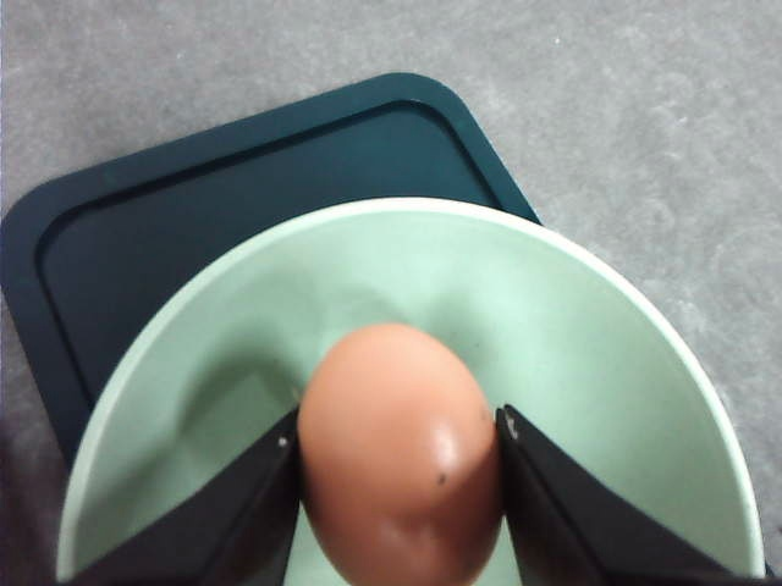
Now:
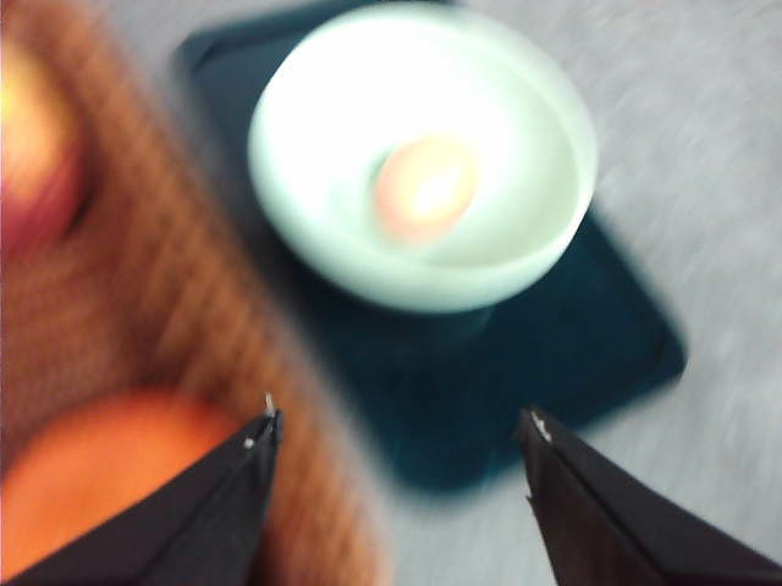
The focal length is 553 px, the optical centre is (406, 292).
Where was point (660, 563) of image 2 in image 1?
on the gripper
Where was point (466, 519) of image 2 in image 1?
out of view
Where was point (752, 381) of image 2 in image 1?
out of view
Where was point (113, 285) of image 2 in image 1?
out of view
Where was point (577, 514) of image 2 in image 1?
on the gripper
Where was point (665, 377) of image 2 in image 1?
out of view
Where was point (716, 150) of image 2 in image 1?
out of view
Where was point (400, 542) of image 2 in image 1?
out of view
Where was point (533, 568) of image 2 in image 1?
out of view
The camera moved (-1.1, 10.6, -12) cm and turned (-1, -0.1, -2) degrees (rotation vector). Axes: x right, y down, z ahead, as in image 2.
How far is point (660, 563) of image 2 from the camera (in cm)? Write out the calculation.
Same point in image 1: it moves with the camera, so can't triangulate
Estimated depth ≈ 7.2 cm
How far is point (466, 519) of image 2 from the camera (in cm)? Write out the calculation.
Same point in image 1: out of view, so can't triangulate
Estimated depth ≈ 23.8 cm
